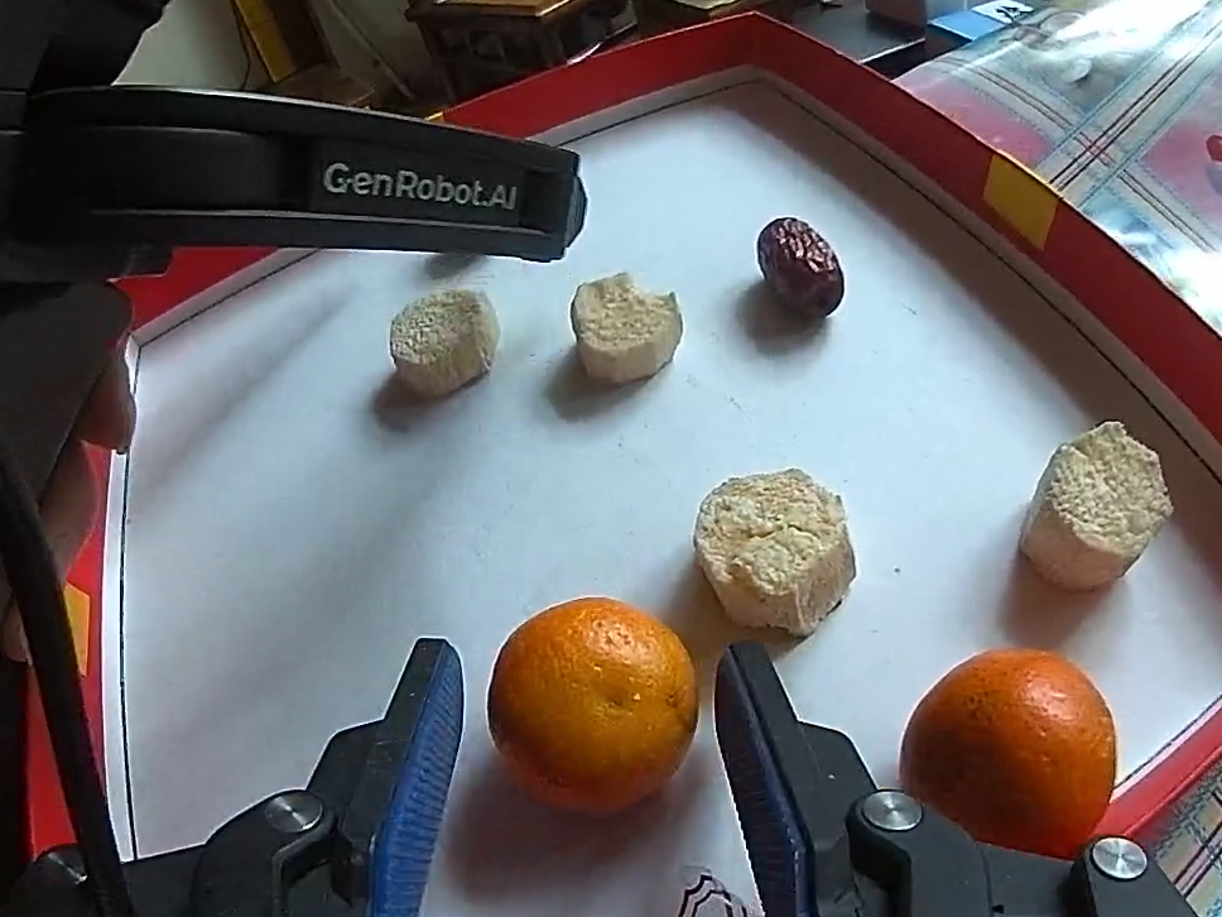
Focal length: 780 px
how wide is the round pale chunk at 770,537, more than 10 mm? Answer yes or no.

Yes

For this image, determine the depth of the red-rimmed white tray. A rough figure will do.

177 mm

